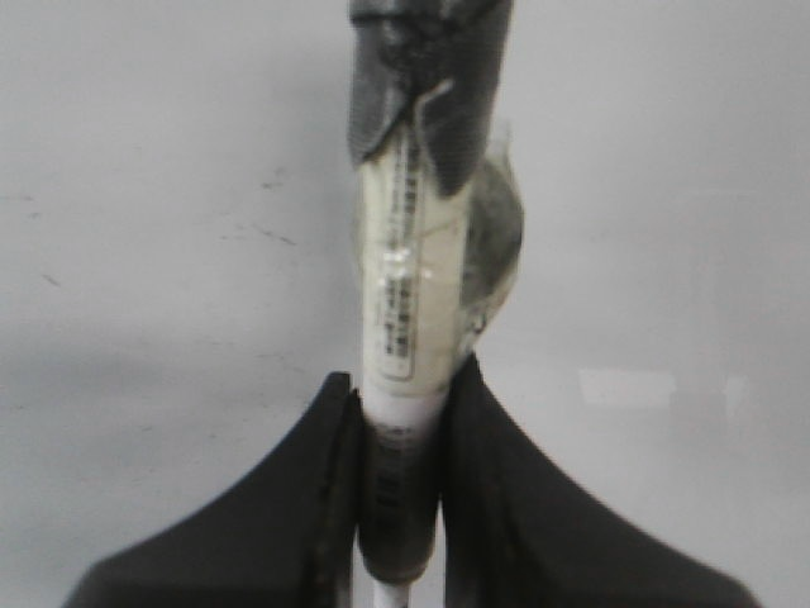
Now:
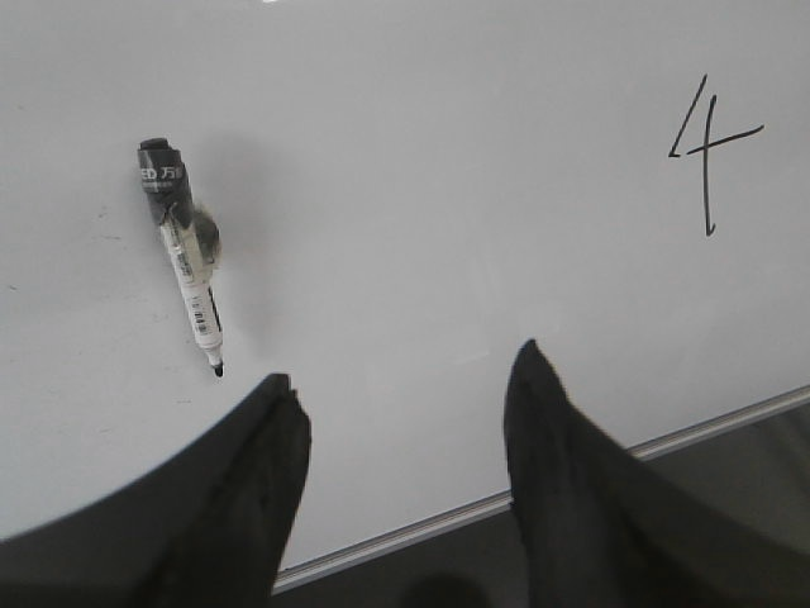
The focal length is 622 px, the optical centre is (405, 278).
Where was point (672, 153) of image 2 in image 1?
out of view
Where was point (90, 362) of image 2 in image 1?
[166, 452]
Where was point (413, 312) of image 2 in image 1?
[793, 528]
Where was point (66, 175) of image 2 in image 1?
[223, 77]
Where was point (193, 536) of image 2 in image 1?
on the gripper
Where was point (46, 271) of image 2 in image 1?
[126, 271]
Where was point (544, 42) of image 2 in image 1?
out of view
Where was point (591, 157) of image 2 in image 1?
out of view
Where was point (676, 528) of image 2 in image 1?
on the gripper
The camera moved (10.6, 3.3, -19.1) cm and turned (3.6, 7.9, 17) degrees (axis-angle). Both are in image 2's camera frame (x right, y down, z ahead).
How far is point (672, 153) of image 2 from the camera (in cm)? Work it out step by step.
Match in image 1: out of view, so can't triangulate
Depth by eye ≈ 40.1 cm
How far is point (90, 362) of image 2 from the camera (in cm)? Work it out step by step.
Match in image 1: (166, 452)
Lens distortion: small
Without the rotation = (166, 452) rotated by (-3.6, -7.9, -17) degrees = (130, 588)
Disparity in y = 588 − 362 = 226 px
Pixels from centre = 588 − 278 = 310 px
Depth = (focal length × move down − pixels from centre × move ahead) ÷ disparity = (622 × 3.3 − 310 × (-19.1)) ÷ 226 = (2052.6 − (-5921)) ÷ 226 = 7973.6 ÷ 226 = 35.3 cm
